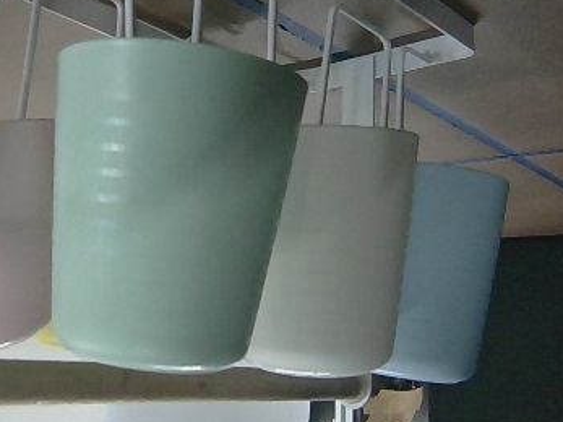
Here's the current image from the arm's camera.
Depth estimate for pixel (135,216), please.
7.6 inches
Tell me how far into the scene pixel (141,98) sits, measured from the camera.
7.5 inches
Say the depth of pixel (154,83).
7.5 inches
